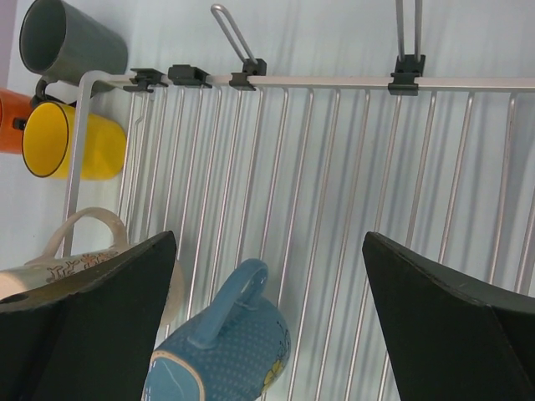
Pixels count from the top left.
If a robot asked for the item further left, in the camera's view, chose wrongly, which did it take, the blue mug at x=229, y=352 or the yellow mug at x=48, y=129?
the blue mug
Switching sharp focus from the orange mug at x=15, y=108 to the blue mug at x=229, y=352, should the focus distance move farther or nearer?
nearer
If a fog effect that thickens with distance were added to this image, which of the yellow mug at x=48, y=129 or the blue mug at x=229, y=352 would look more washed out?
the yellow mug
If the gripper must move away from the yellow mug at x=48, y=129, should it shift left or right in this view?
right
If someone looked at this image through the back of the sheet, on which side of the blue mug at x=229, y=352 would they see the dark cup, left or right?
right
